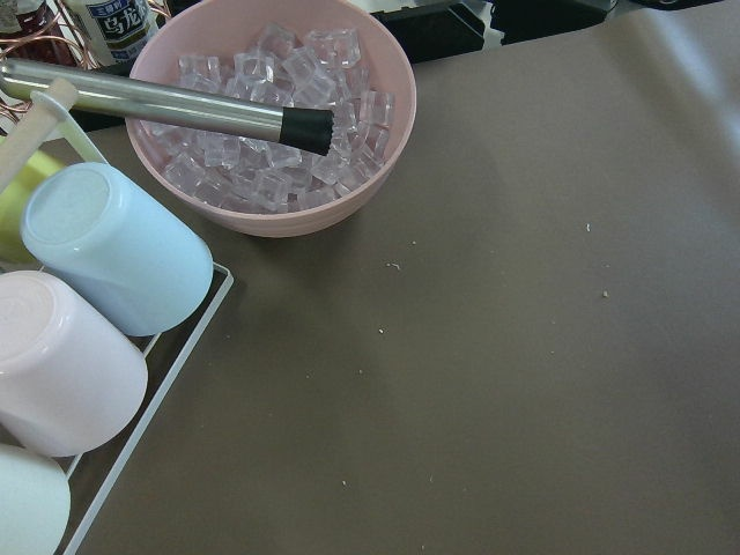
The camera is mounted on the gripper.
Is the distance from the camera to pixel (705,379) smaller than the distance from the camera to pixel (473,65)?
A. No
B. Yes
B

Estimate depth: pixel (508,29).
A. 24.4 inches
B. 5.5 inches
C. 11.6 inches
A

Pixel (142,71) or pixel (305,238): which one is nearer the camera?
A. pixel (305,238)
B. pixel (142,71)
B

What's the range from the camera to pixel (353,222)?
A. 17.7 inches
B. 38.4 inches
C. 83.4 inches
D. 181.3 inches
A

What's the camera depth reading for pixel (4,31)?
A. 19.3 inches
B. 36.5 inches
A

